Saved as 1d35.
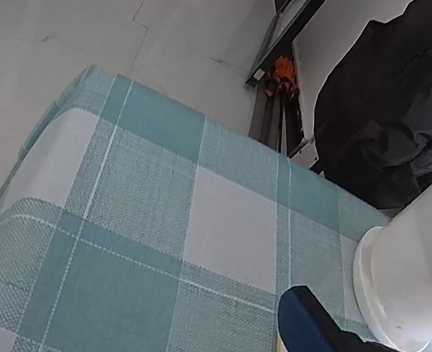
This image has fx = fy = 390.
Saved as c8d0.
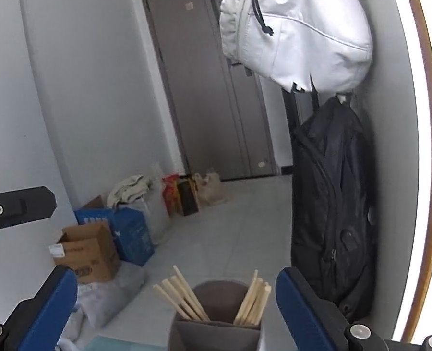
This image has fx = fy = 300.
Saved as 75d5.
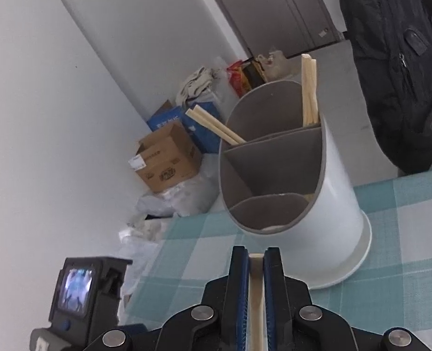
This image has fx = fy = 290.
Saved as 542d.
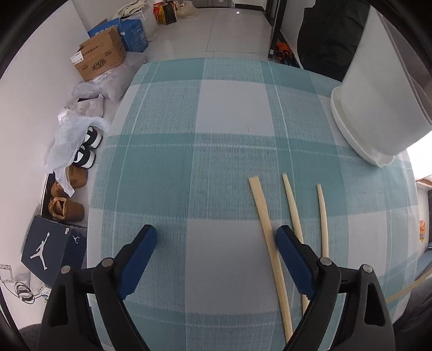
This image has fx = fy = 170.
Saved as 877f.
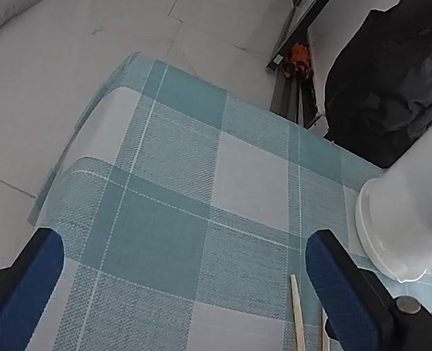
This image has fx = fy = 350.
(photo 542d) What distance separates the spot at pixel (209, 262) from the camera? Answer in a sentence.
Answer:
From where the picture was taken, the spot at pixel (209, 262) is about 10.7 cm away.
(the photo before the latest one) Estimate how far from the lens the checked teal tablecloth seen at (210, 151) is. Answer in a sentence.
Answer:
The checked teal tablecloth seen at (210, 151) appears at a camera distance of 13.0 cm.
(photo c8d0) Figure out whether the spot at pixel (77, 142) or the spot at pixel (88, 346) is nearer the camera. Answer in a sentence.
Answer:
Between the spot at pixel (88, 346) and the spot at pixel (77, 142), the lens is nearest to the spot at pixel (88, 346).
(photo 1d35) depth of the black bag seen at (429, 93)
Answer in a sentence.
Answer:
The picture puts the black bag seen at (429, 93) at a depth of 45.0 cm.
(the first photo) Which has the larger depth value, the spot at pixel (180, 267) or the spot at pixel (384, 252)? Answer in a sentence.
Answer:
Comparing the spot at pixel (180, 267) with the spot at pixel (384, 252), the object at greater depth is the spot at pixel (384, 252).
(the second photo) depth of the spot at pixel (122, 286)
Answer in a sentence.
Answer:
The camera is separated from the spot at pixel (122, 286) by 118.5 cm.
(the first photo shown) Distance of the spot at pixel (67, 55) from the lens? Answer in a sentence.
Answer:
The camera's distance to the spot at pixel (67, 55) comes out to 85.2 cm.
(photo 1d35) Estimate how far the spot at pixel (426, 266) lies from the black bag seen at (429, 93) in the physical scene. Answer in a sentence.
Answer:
The direct distance between the black bag seen at (429, 93) and the spot at pixel (426, 266) works out to 30.2 cm.
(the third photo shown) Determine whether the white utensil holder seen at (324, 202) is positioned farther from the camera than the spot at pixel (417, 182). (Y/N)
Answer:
N
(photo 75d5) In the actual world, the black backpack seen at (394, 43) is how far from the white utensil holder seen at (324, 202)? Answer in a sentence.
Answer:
The actual distance between the black backpack seen at (394, 43) and the white utensil holder seen at (324, 202) is close to 26.9 cm.
